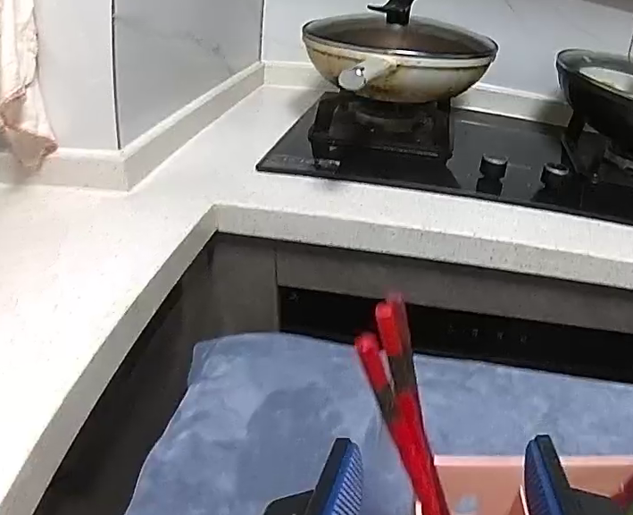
Tell me how far it is between the blue towel seen at (279,432) and point (137,62). No need to be exact.
Answer: Roughly 52cm in a straight line.
Is the blue towel seen at (279,432) more than 89cm from where the picture was taken? Write 1 for yes and 0 for no.
Answer: 0
What's the depth to point (137,62)? No need to be exact.
Answer: 69cm.
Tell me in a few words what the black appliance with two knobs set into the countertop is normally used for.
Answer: Cooking food over heat
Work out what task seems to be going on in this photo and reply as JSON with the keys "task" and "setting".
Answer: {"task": "handling red and black chopsticks near a pink container", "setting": "kitchen"}
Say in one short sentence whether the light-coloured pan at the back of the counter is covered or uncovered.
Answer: The pan is covered with a lid.
Please verify whether the lens is less than 20cm from point (147,327). Write 1 for yes and 0 for no.
Answer: 0
